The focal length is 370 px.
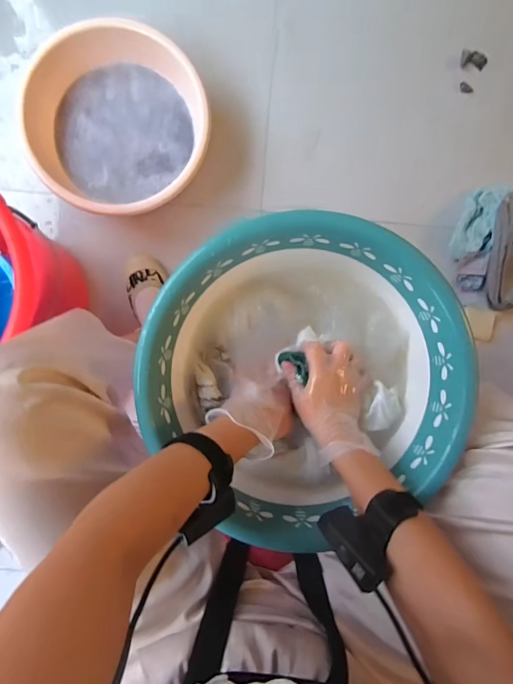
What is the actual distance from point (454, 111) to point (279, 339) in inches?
25.50

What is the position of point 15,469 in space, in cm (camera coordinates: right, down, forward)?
(-21.8, 11.5, 33.6)

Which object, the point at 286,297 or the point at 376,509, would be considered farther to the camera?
the point at 286,297

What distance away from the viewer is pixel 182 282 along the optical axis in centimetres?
40.2

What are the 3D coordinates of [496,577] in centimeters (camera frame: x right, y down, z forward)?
(24.2, 23.8, 37.4)

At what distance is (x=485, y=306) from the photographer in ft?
2.60

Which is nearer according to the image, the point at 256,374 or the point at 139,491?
the point at 139,491

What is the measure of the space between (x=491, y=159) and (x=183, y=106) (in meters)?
1.02

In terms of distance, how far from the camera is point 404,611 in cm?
32.4

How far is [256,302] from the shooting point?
1.614ft

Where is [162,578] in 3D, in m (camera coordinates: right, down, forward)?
(-0.104, 0.265, 0.416)

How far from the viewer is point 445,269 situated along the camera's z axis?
78.7 cm

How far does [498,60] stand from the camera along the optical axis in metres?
1.18

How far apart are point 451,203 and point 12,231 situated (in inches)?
30.94

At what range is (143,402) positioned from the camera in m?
0.41

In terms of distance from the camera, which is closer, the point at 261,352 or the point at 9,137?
the point at 261,352

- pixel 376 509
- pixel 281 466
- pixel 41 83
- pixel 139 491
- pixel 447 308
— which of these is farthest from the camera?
pixel 41 83

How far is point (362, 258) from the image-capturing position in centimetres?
43.8

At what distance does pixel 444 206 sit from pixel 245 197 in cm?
41.4

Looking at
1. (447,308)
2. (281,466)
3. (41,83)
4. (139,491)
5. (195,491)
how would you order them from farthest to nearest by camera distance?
(41,83) → (281,466) → (447,308) → (195,491) → (139,491)

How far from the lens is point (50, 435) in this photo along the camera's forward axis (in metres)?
0.35

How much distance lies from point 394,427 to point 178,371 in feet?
0.97

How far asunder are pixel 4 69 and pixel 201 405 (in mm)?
1429
